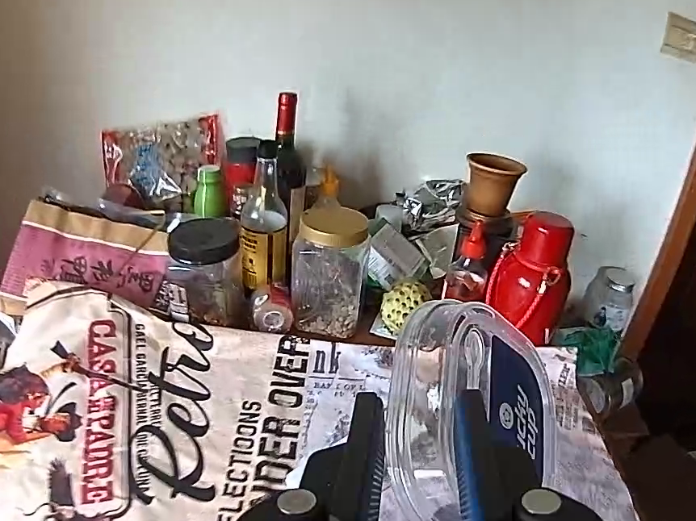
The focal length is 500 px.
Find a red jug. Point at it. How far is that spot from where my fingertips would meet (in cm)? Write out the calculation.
Where the fingertips would meet: at (419, 411), depth ≈ 13.1 cm
Red jug: at (530, 281), depth ≈ 61.2 cm
Forward = object depth - fingertip depth = 61.2 - 13.1 = 48.1 cm
Right of the fingertips ≈ 13.8 cm
Down from the fingertips ≈ -3.6 cm
Straight-line distance = sqrt(forward^2 + right^2 + down^2) = sqrt(48.1^2 + 13.8^2 + (-3.6)^2) = 50.2 cm
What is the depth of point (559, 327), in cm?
105.6
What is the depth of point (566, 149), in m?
0.886
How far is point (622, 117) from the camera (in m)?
0.858
